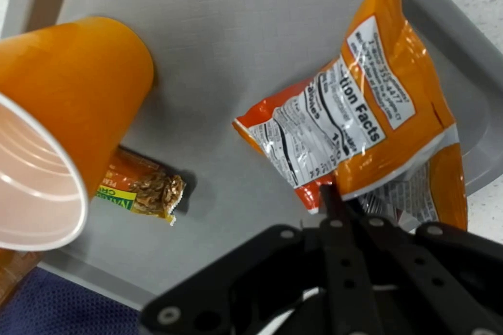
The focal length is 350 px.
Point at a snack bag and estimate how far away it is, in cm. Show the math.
Position in the image: (139, 186)
Opposite edges: (133, 211), (154, 162)
Span in the image = √((154 − 133)² + (211 − 162)²) = 53 px
Actual span ≈ 4.1 cm
Distance from the camera = focal length × actual span / span in the image = 350 × 4.1 / 53 = 27.1 cm
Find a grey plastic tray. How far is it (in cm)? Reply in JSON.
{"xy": [235, 47], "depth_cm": 21.6}
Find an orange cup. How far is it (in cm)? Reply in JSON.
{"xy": [54, 82], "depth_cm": 13.5}
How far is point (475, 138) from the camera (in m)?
0.235
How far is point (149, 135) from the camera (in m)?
0.264
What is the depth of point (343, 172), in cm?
14.9
